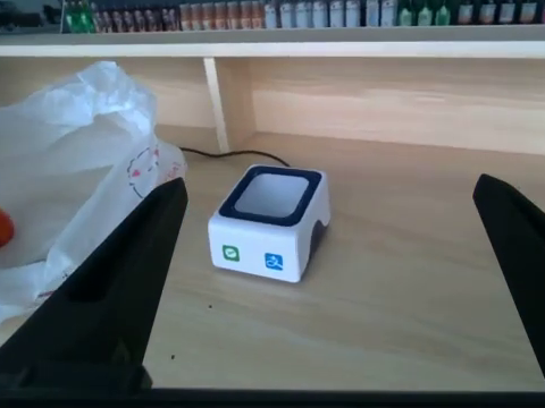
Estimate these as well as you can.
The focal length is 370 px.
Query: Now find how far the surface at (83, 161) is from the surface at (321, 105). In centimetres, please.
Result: 37.5 centimetres.
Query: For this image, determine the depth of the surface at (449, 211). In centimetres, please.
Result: 43.2 centimetres.
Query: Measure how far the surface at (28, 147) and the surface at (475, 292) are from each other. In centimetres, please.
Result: 55.3 centimetres.
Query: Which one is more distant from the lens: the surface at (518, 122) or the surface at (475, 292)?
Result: The surface at (518, 122).
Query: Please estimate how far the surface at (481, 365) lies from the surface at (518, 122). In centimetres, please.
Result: 40.4 centimetres.
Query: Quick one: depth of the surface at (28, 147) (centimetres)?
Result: 51.1 centimetres.
